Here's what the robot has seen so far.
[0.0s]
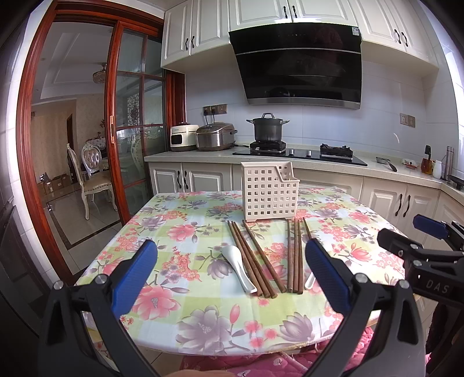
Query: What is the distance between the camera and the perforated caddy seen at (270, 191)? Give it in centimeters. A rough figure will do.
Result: roughly 45cm
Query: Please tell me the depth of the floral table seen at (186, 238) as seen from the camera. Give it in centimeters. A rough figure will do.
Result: roughly 41cm
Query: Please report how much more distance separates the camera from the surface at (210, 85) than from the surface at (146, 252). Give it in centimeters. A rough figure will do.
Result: roughly 143cm
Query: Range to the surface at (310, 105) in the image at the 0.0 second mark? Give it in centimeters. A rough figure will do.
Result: roughly 121cm
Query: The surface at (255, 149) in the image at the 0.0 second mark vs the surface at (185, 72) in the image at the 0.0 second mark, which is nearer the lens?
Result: the surface at (255, 149) in the image at the 0.0 second mark
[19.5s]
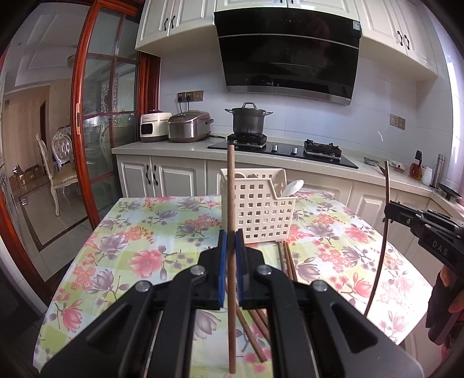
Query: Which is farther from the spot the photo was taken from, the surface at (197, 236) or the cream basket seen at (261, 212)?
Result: the surface at (197, 236)
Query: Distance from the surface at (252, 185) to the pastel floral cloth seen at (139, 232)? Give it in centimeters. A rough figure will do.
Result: roughly 30cm
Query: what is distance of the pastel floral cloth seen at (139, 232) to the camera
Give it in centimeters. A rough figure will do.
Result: roughly 39cm
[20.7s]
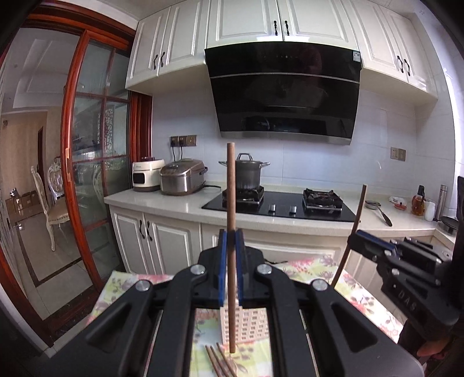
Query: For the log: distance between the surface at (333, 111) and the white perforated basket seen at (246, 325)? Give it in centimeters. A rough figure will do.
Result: roughly 112cm
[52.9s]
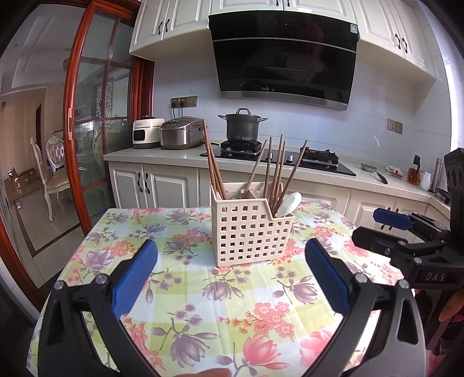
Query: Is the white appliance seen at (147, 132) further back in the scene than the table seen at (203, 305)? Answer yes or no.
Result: yes
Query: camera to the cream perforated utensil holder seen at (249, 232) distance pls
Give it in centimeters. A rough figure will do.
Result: roughly 31cm
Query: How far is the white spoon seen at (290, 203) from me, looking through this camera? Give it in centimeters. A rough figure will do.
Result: roughly 33cm
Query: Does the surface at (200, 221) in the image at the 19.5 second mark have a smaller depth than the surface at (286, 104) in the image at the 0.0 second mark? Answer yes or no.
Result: yes
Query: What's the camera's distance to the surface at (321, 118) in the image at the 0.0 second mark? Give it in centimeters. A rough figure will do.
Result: roughly 121cm
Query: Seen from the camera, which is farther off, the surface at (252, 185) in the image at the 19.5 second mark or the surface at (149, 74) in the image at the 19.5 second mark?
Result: the surface at (149, 74) in the image at the 19.5 second mark
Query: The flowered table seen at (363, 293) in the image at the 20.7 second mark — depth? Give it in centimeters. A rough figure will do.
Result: roughly 38cm
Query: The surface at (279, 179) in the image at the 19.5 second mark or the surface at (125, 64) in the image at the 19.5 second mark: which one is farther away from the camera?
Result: the surface at (125, 64) in the image at the 19.5 second mark
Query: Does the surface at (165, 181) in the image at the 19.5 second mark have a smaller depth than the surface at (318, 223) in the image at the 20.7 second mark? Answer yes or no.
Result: no
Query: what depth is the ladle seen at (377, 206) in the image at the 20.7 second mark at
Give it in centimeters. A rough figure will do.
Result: roughly 81cm
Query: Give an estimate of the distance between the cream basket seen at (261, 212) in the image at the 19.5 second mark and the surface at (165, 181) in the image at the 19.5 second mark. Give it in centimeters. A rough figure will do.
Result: roughly 85cm
